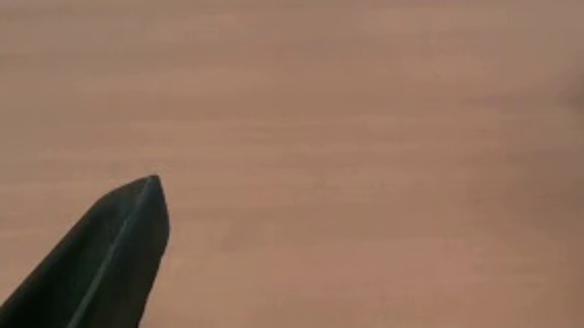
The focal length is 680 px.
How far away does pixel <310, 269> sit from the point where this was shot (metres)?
0.429 metres.
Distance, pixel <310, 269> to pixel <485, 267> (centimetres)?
About 11.3 centimetres, straight-line.
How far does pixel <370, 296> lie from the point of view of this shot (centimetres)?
I'd estimate 40.6 centimetres.
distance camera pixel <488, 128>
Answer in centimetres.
Its depth is about 53.8 centimetres.
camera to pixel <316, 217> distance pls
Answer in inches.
Pixel <316, 217> sits about 18.5 inches away.
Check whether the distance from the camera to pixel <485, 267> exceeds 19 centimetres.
Yes
